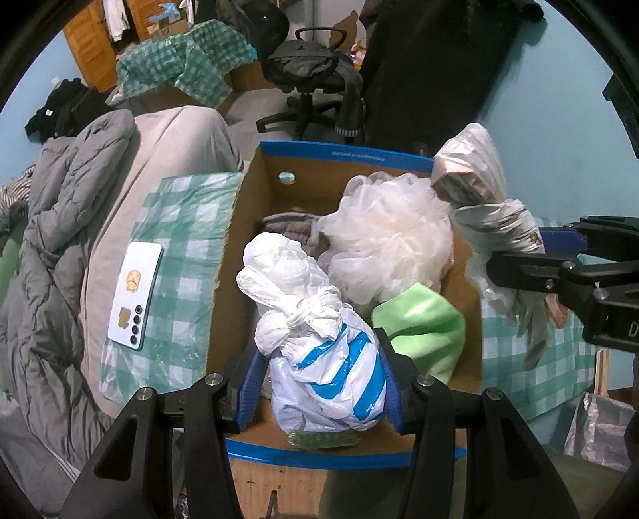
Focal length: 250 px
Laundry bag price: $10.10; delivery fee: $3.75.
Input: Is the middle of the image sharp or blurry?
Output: The middle of the image is fairly sharp.
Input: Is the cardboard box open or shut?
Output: Open
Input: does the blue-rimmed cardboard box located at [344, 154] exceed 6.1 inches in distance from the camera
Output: Yep.
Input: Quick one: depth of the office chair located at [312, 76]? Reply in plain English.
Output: It's about 32.5 inches away.
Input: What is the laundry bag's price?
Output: The laundry bag's price is $10.10.
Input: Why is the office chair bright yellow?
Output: The office chair isn't yellow; it's black.
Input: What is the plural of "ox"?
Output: Oxen
